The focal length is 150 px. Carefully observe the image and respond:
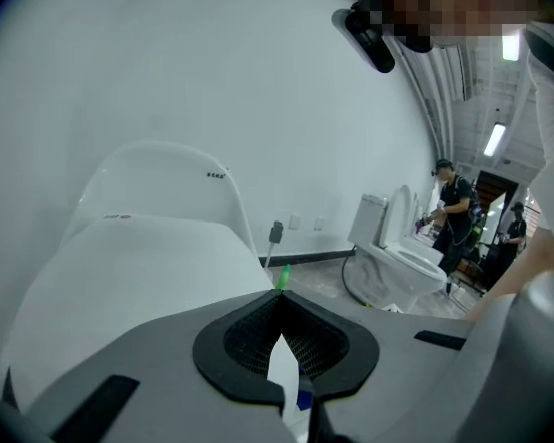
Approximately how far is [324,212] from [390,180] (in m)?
1.187

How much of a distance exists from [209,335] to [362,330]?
0.069 m

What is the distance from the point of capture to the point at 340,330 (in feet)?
0.200

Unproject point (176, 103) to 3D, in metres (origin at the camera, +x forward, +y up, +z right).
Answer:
(0.486, 0.514, -0.440)

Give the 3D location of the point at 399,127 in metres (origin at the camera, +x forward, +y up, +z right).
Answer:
(1.355, 1.128, 1.488)

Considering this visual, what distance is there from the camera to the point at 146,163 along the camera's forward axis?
305 millimetres

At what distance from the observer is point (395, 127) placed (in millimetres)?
1308

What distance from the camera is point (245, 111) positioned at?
64.4 centimetres

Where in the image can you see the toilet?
(124, 263)

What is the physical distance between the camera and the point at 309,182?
99.8cm

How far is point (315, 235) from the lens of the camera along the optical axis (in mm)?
1222

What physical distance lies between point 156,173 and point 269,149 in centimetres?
60.2

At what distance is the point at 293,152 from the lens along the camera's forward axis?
85.7 centimetres

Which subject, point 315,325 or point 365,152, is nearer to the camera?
point 315,325

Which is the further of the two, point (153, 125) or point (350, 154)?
point (350, 154)

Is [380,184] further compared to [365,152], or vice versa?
[380,184]

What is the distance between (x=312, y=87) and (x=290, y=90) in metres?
0.177

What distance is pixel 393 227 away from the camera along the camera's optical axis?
0.924 metres
